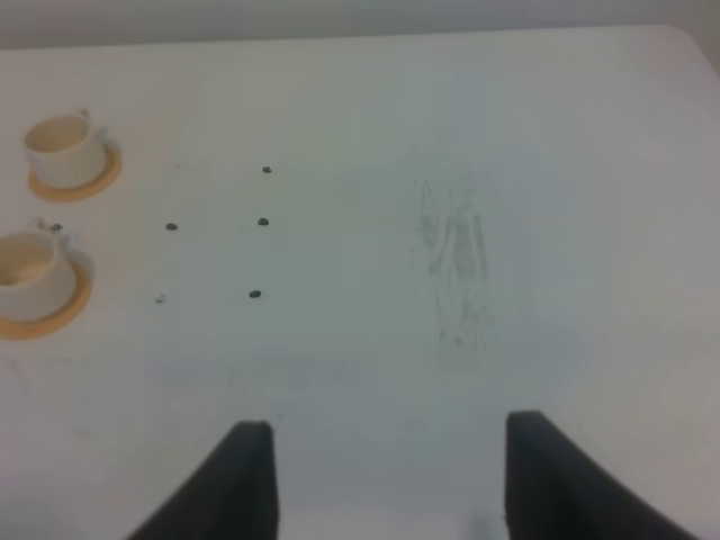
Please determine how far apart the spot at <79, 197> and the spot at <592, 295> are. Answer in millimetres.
approximately 377 millimetres

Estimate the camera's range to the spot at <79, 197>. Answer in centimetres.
approximately 51.8 centimetres

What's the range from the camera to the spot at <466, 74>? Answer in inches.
approximately 24.3 inches

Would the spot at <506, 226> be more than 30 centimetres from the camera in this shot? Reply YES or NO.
YES

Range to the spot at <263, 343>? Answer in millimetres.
approximately 419 millimetres

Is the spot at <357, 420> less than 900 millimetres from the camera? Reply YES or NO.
YES

